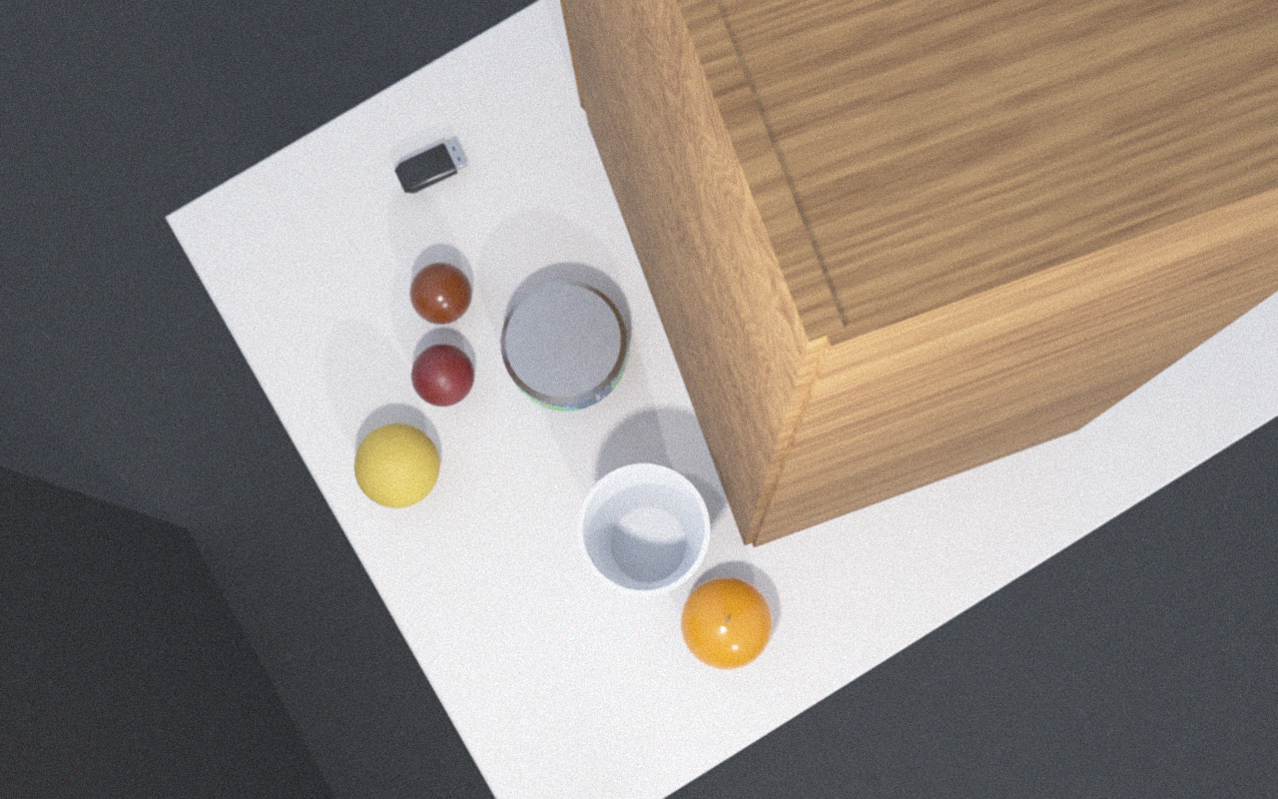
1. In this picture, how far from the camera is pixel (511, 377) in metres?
1.049 metres.
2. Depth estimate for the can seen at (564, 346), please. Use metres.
1.048 metres.
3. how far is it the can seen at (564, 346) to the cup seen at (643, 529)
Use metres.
0.134 metres.
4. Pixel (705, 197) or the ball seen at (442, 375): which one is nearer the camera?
Pixel (705, 197).
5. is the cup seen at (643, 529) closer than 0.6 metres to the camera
Nope.
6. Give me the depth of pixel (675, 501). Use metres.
1.016 metres.
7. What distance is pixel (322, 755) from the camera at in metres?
1.845 metres.
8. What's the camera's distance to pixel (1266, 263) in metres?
0.598 metres.
